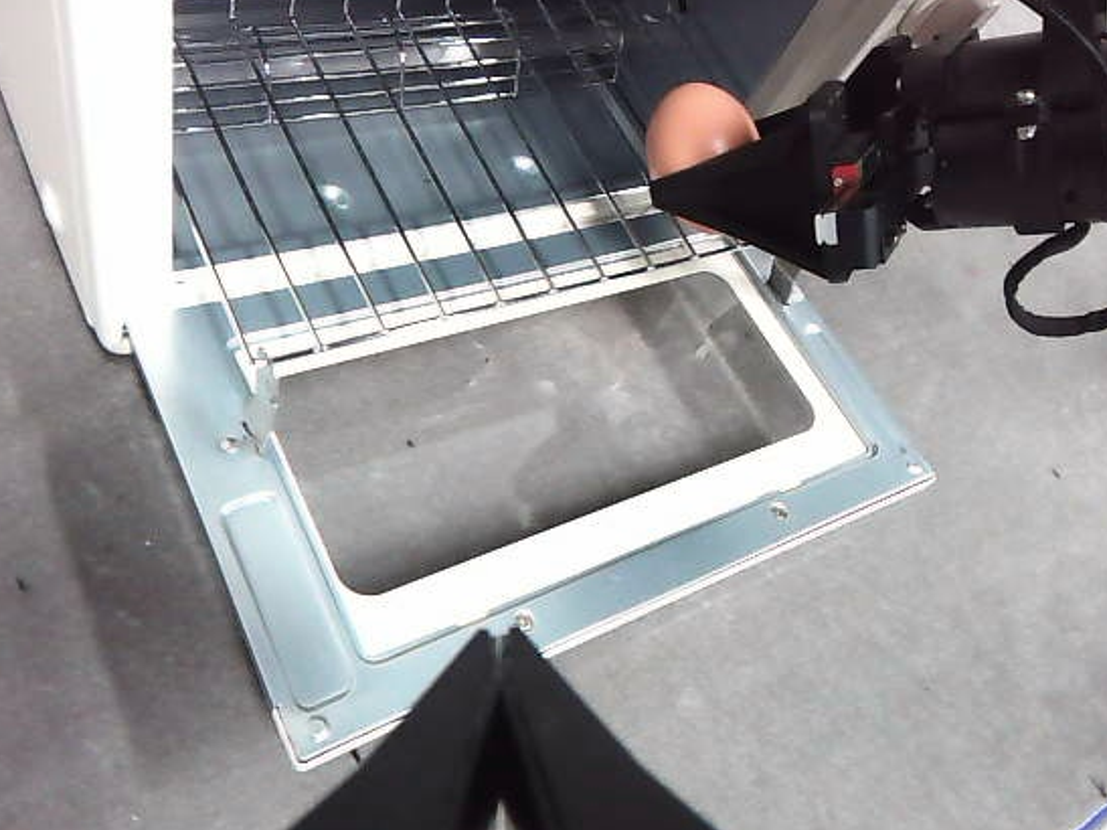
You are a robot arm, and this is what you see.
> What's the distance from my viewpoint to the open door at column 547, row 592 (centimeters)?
34.6 cm
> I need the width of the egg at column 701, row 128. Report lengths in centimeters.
4.1 cm
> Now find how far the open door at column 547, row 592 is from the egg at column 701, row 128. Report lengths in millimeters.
196 mm
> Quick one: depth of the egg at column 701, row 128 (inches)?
14.7 in
